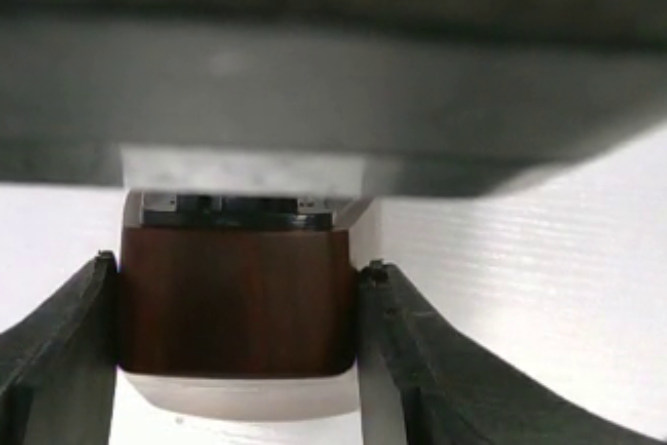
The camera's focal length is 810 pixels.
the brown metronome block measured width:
23 mm
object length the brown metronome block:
38 mm
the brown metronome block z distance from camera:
128 mm
